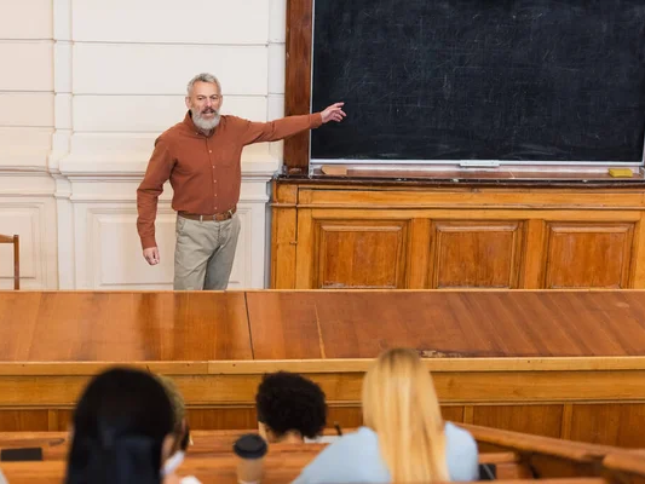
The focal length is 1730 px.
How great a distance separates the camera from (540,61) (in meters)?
9.45

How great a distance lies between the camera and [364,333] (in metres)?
6.44

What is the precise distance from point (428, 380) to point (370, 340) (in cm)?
212

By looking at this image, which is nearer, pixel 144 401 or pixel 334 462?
pixel 144 401

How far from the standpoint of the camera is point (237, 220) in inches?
338

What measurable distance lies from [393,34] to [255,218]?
4.04 ft

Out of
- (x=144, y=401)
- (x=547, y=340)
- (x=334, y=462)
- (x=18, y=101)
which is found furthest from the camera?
(x=18, y=101)

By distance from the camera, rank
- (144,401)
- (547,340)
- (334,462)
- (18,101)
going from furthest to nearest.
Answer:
1. (18,101)
2. (547,340)
3. (334,462)
4. (144,401)

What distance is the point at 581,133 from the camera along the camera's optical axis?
9.68 m

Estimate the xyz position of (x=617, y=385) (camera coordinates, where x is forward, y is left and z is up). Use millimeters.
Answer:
(6197, -1056, -513)

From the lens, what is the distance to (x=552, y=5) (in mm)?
9331

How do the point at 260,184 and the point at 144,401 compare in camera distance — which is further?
the point at 260,184

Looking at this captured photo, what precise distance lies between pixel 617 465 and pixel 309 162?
17.0 feet

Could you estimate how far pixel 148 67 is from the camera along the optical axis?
29.4ft

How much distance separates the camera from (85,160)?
29.5ft

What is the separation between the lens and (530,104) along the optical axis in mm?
9539

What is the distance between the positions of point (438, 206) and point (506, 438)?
448cm

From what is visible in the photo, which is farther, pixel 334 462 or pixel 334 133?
pixel 334 133

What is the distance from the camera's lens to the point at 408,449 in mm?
4128

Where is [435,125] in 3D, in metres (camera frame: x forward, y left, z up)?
(9.50, -0.62, 0.64)

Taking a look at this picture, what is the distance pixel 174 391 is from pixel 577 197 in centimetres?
531

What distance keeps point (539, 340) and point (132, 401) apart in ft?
11.7

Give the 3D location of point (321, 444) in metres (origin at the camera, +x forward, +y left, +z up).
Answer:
(4.88, 0.00, -0.57)
